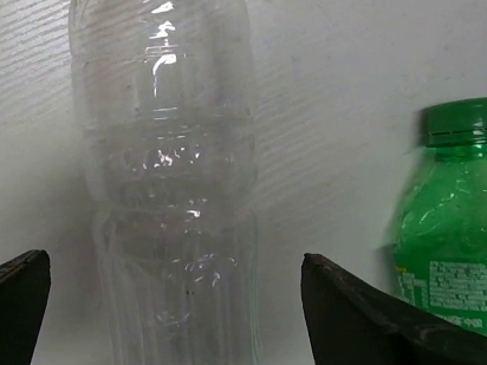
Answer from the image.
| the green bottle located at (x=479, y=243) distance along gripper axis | 1.0 inches |
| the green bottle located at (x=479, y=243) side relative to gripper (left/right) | right |
